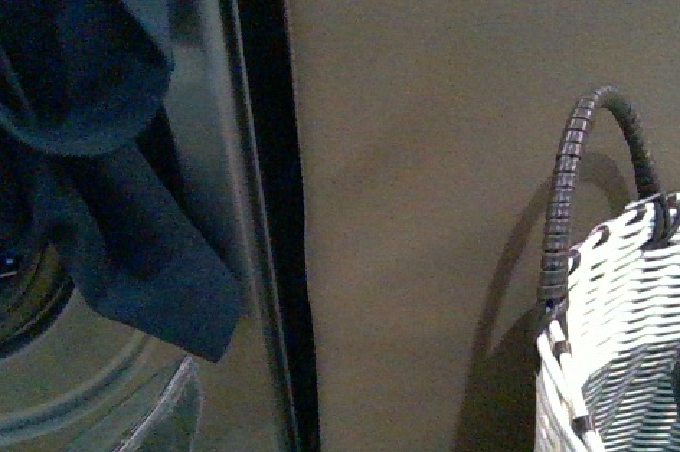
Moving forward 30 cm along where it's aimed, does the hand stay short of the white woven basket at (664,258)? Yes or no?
No

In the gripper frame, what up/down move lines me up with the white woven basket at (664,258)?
12.2 cm down

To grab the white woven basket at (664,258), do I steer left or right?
Right

